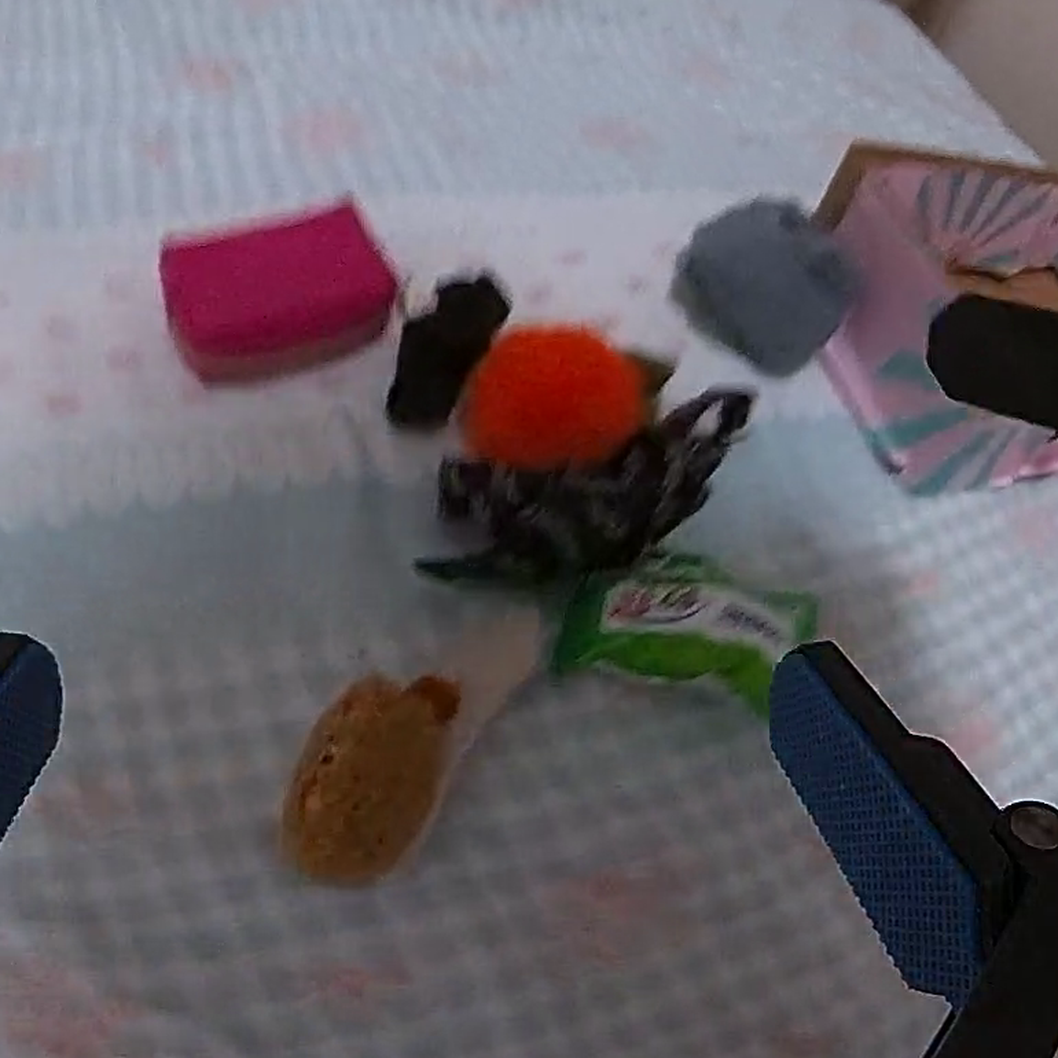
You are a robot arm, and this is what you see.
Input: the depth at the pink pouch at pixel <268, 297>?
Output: 36.6 cm.
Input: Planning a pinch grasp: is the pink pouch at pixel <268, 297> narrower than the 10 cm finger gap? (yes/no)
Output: Yes.
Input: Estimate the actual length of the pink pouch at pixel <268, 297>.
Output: 10.2 cm.
